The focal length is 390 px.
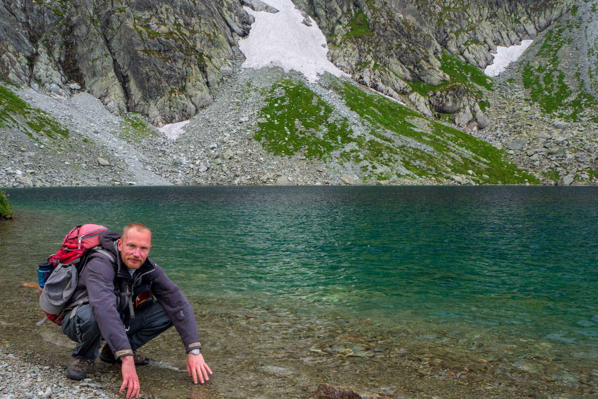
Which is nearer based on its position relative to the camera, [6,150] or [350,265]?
[350,265]

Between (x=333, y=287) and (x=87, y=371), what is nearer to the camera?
(x=87, y=371)

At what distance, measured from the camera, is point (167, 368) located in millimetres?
8110

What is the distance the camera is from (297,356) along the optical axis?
9.15m

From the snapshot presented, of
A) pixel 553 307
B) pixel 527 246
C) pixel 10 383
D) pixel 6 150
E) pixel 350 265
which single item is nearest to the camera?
pixel 10 383

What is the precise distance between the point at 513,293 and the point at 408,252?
7822mm

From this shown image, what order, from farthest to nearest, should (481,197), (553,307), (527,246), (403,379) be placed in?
(481,197), (527,246), (553,307), (403,379)

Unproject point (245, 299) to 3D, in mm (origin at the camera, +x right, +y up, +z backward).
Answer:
(-1923, -3572, -13920)

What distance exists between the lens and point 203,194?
214ft

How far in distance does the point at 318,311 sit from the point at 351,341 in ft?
8.54

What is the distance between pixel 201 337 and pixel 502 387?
7.01 metres

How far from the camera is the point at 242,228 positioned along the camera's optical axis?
3045cm

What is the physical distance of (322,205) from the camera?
1919 inches

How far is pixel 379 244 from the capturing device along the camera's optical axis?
25.1 metres

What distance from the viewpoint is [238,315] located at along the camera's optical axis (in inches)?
481

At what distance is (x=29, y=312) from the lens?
1118 cm

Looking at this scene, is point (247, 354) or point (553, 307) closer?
point (247, 354)

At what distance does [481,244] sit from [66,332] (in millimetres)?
24004

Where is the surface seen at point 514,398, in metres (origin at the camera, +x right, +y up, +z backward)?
(4.11, -3.80, -7.55)

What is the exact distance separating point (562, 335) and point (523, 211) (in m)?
36.6

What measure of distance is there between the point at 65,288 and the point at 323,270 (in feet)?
43.1

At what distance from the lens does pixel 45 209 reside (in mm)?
39962

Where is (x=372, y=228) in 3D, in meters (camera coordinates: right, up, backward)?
(5.85, -2.32, -31.29)
